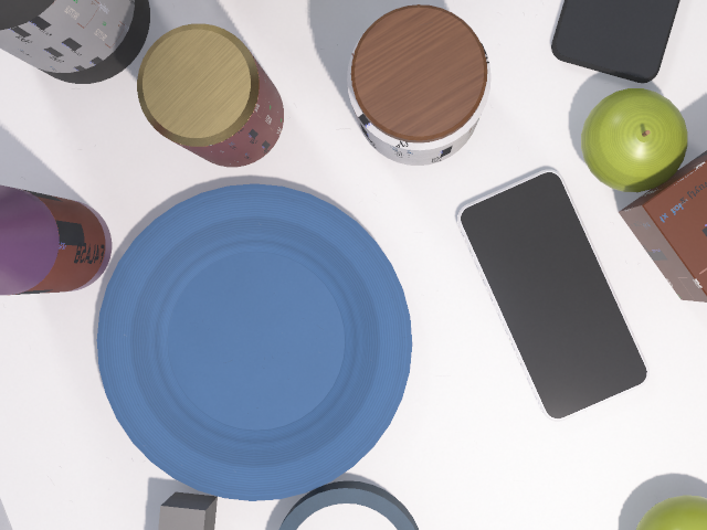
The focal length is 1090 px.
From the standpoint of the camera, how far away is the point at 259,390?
69.2 cm

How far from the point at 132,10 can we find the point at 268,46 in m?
0.090

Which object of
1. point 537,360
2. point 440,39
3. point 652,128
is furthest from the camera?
point 537,360

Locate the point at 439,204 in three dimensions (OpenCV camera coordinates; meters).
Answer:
(0.054, -0.038, 0.690)

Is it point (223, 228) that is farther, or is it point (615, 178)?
point (223, 228)

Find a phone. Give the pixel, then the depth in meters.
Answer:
(552, 295), 0.678 meters

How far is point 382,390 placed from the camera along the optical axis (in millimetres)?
678

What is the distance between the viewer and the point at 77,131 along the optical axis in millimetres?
703

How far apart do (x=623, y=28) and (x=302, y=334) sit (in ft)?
0.913

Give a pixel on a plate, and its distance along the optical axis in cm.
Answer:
[254,342], 69.2 cm

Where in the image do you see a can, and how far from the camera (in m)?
(210, 95), 0.575 m

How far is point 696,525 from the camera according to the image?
625 mm

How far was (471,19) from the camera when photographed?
2.264 ft

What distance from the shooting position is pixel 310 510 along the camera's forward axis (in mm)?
669

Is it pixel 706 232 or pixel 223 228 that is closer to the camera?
pixel 706 232

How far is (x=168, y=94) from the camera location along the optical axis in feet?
1.892

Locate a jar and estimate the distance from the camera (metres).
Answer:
(419, 84), 0.579 metres

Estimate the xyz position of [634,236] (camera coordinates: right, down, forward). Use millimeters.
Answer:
(177, -18, 684)

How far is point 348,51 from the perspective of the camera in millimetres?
694

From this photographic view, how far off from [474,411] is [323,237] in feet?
0.479

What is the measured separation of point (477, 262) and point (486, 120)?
9.0 centimetres
